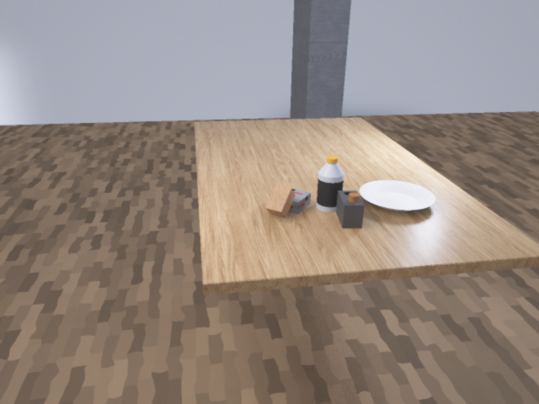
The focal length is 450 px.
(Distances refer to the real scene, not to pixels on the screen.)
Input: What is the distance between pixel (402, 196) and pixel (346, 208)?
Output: 28.5 cm
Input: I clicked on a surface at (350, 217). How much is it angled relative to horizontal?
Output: 90 deg
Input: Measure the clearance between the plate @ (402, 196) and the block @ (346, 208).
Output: 4.6 cm
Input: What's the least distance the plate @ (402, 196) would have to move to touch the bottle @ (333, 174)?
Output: 6.2 cm
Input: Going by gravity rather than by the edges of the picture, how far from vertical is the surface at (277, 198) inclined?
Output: 48 deg
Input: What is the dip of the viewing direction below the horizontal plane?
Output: 25 deg
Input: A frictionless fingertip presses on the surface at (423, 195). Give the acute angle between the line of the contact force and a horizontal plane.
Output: 62 deg
